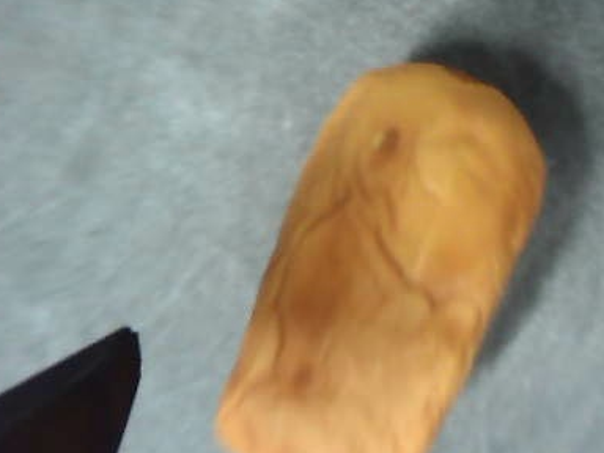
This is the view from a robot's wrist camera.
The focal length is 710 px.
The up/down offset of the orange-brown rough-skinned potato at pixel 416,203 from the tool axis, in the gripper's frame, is 1in up.
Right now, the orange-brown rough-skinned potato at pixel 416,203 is 1in from the gripper tips.
